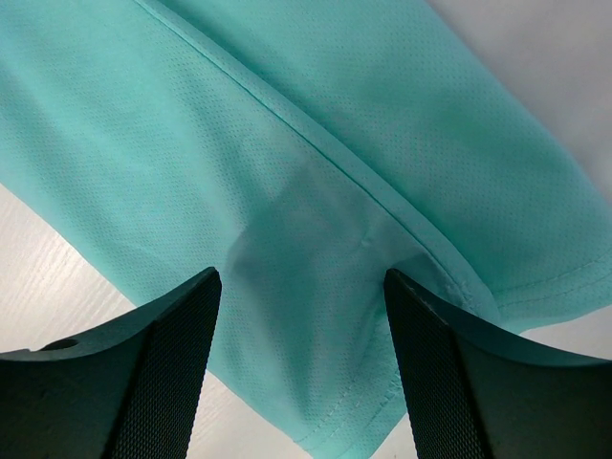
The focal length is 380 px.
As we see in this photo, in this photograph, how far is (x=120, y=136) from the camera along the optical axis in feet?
0.491

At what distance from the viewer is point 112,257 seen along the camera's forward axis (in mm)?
164

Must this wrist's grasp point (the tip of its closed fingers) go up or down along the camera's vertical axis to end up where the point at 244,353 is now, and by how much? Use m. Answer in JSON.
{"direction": "down", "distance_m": 0.036}

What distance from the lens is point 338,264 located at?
0.474ft

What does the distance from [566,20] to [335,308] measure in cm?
12.1

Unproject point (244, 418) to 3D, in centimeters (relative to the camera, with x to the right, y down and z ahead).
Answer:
(-3.4, 10.3, 20.3)

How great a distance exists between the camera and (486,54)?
0.118 m

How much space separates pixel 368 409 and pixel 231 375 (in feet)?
0.201

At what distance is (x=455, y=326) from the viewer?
0.281ft

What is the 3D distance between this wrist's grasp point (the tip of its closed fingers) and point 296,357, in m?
0.037

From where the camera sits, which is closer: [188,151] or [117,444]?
[117,444]

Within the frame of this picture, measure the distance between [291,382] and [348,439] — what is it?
0.036m

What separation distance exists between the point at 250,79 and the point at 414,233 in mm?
79

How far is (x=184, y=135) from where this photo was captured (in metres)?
0.141

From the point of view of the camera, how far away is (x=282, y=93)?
132mm

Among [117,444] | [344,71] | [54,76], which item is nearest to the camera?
[117,444]

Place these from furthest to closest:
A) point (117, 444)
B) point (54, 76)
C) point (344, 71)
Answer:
point (54, 76) > point (344, 71) > point (117, 444)

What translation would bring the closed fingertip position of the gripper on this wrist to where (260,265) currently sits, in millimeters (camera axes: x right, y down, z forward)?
(-16, -3, 1)

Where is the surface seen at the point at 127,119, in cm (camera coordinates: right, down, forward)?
(-7.1, -4.3, 14.7)

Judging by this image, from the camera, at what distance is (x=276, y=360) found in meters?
0.159

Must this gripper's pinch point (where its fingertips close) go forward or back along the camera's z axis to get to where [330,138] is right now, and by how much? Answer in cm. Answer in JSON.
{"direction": "back", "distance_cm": 1.9}

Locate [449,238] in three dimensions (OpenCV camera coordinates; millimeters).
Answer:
(51, 3, 134)

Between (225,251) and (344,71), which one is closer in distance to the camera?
(344,71)

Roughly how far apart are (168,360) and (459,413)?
0.068 meters

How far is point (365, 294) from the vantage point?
147mm

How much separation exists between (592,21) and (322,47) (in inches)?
3.15

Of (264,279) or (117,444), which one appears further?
(264,279)
